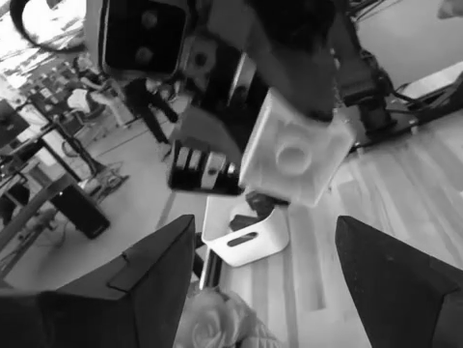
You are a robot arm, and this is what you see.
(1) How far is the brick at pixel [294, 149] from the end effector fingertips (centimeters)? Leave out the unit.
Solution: 3.3
